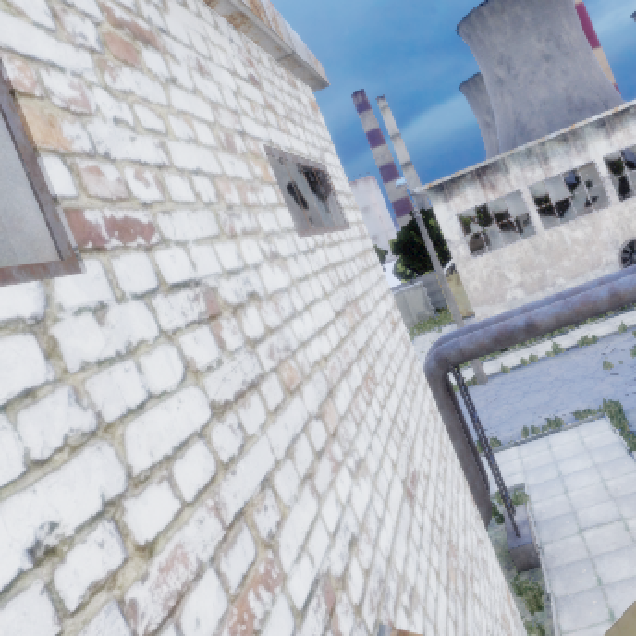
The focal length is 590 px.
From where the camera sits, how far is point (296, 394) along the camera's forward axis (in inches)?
183

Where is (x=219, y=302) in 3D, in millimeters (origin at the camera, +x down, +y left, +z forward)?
(-128, 620, 3952)

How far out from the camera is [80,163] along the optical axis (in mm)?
3039

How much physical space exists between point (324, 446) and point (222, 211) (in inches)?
78.4

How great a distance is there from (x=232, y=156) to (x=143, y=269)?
7.20 feet

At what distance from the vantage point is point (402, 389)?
327 inches

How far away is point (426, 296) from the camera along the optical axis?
2029 inches

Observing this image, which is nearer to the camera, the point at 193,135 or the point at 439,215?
the point at 193,135

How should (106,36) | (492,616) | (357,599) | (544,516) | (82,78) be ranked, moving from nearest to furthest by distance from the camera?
1. (82,78)
2. (106,36)
3. (357,599)
4. (492,616)
5. (544,516)

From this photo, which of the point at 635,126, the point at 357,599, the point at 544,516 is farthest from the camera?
the point at 635,126

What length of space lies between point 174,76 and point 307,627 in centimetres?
388

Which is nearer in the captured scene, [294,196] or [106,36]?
[106,36]

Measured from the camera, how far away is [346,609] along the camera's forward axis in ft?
13.8

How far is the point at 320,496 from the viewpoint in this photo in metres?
4.42

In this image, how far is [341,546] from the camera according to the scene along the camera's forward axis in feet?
14.6

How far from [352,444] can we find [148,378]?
112 inches

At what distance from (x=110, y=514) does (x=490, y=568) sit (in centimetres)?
880

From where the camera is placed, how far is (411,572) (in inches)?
228

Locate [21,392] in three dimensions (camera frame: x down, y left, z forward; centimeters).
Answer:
(24, 103, 227)

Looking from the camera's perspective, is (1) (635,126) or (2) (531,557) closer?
(2) (531,557)

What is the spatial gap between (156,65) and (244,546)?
3.28 metres

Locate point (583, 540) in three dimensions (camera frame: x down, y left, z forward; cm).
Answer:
(503, -615, 1362)

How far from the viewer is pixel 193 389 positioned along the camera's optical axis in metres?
3.32
